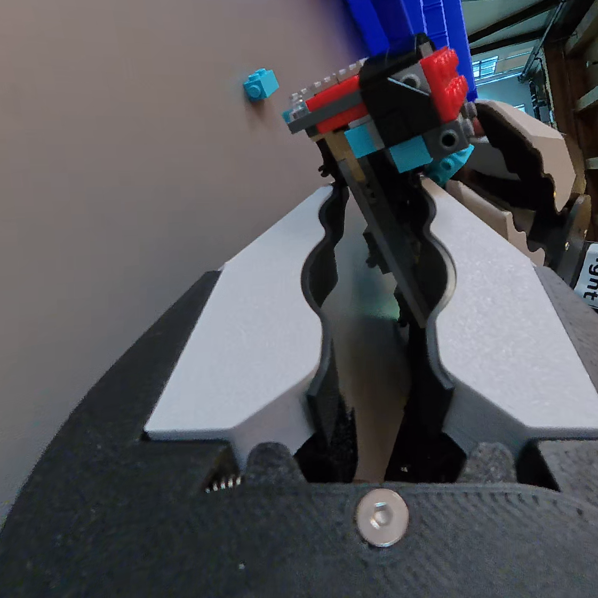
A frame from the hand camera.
please estimate depth for point (217, 379)
Measure in inches. No need to be exact. Digits only.
=> 3
Checking: how far is point (228, 286) from my camera right now? Measure in inches. No need to be exact. Digits only.
=> 4
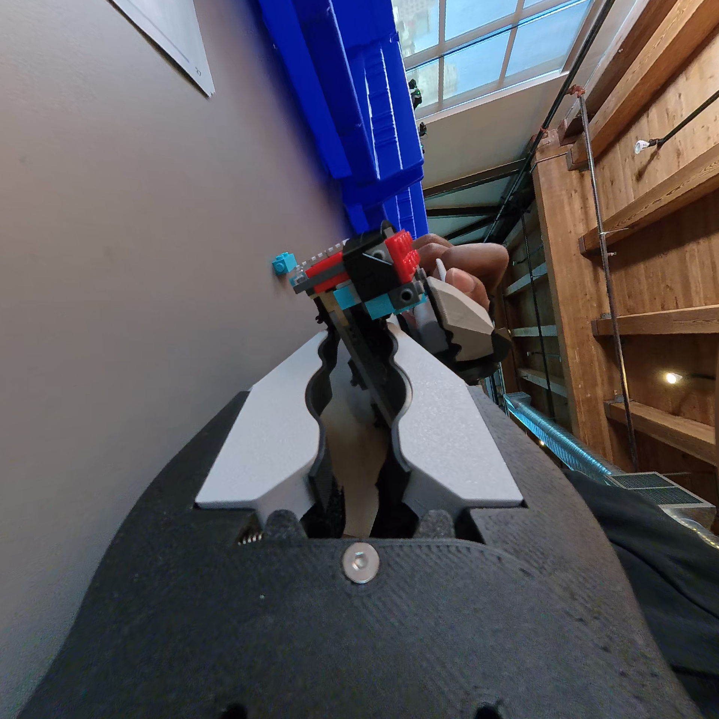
please estimate depth for point (619, 490)
Measure in inches. No need to be exact. Digits only.
=> 14
Checking: how far is point (375, 365) from my camera right now? Measure in inches. No need to be exact. Digits only.
=> 5
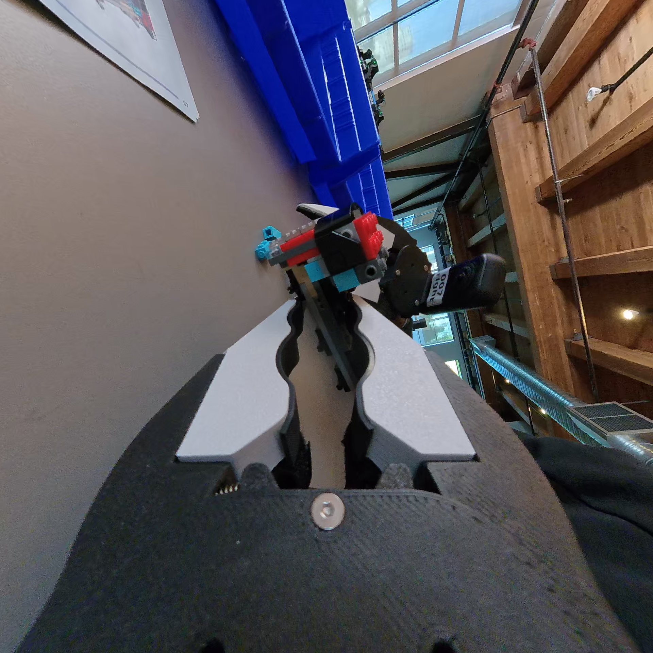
please estimate depth for point (547, 97)
Measure in inches. No need to be exact. Digits only.
=> 142
Checking: how far is point (2, 245) from my camera right now? Measure in inches. No need to be exact. Digits only.
=> 3
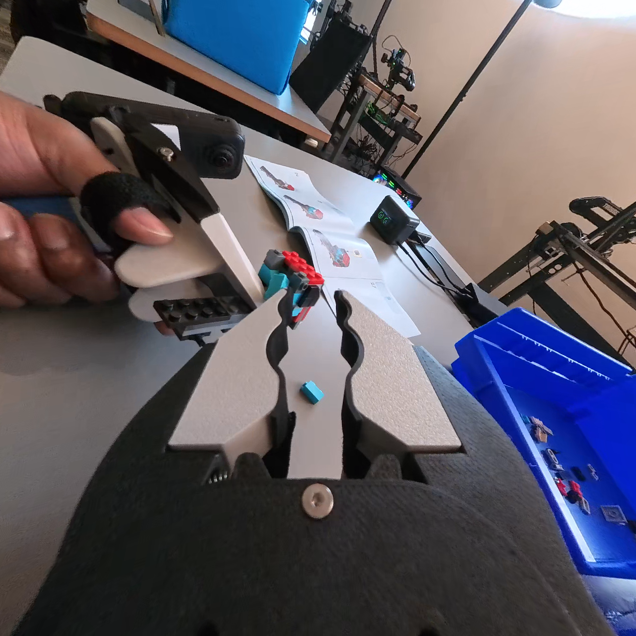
please estimate depth for point (271, 224)
Measure in inches. No need to be exact. Digits only.
=> 14
Checking: how far is point (68, 374) from my camera right now? Measure in inches. No need to be exact. Digits only.
=> 6
